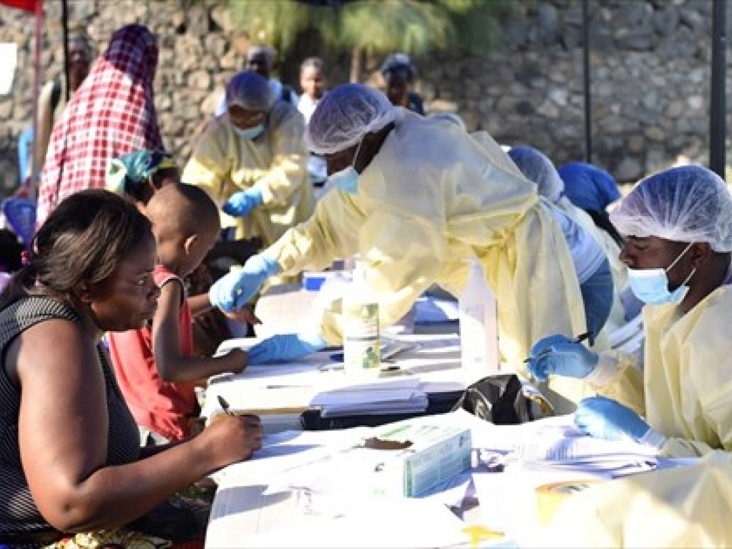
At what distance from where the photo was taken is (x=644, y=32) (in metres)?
13.5

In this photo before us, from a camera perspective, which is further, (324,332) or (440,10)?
(440,10)

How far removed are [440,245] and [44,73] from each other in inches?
399

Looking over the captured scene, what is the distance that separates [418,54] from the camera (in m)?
12.9

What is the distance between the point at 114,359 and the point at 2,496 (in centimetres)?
120

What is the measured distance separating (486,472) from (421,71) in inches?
448

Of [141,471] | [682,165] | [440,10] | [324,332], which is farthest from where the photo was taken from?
[440,10]

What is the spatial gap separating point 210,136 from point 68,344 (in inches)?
174

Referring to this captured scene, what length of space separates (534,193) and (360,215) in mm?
570

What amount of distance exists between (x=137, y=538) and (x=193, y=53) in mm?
11126

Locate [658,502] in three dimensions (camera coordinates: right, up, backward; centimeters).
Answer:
(39, -30, -172)

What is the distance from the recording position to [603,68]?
13400mm

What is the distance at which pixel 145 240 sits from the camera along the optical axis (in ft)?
7.46

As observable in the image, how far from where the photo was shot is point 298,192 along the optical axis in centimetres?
656

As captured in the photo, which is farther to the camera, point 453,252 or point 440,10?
point 440,10

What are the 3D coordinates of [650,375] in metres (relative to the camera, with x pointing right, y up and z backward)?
(0.56, -0.20, -2.53)

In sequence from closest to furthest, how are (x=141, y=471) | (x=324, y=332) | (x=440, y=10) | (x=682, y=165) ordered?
(x=141, y=471) < (x=682, y=165) < (x=324, y=332) < (x=440, y=10)

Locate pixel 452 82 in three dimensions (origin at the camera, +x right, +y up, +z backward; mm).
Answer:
(885, 1975, -13282)

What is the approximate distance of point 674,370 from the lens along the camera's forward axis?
95.7 inches

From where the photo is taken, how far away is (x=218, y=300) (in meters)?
3.70

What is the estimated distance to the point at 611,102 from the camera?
13353 millimetres

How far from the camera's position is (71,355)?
2.07 metres
